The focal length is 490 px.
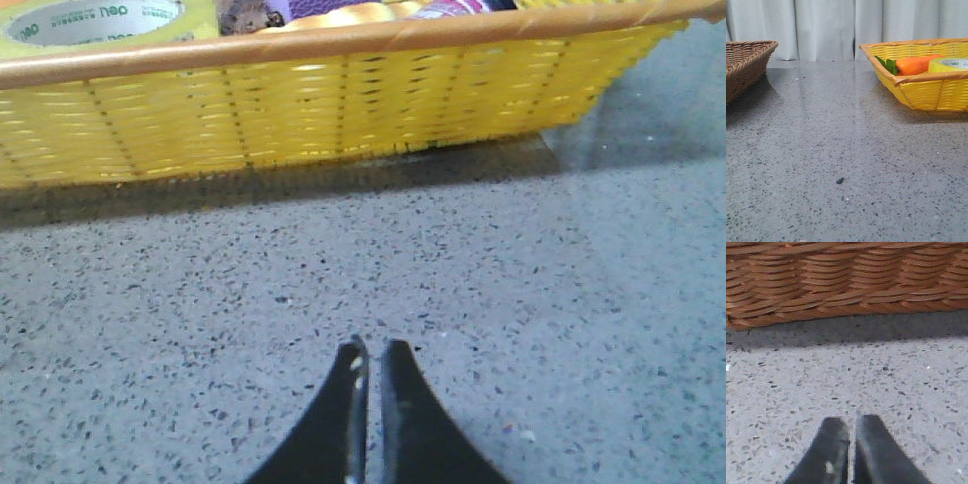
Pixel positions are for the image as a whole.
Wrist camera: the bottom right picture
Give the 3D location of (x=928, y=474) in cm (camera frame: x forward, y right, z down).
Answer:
(16.9, 2.8, 3.8)

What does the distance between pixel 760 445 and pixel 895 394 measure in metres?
0.057

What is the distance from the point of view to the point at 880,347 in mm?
226

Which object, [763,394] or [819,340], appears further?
[819,340]

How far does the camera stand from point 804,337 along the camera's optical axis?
234 millimetres

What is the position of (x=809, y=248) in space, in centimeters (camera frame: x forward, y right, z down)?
(18.8, -1.4, -4.4)

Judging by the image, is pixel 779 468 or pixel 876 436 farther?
pixel 779 468

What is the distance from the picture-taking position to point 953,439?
0.594 feet

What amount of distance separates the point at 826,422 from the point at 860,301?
0.137 metres

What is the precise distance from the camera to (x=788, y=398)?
0.659 feet

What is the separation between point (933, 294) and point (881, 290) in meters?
0.025

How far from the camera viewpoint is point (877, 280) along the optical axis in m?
0.220

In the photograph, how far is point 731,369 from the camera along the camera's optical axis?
216mm

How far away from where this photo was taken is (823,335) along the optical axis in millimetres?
234

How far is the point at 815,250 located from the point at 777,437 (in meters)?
0.074

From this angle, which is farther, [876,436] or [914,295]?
[914,295]

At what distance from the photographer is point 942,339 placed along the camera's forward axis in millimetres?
229

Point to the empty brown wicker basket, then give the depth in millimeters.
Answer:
(878, 255), 199 millimeters
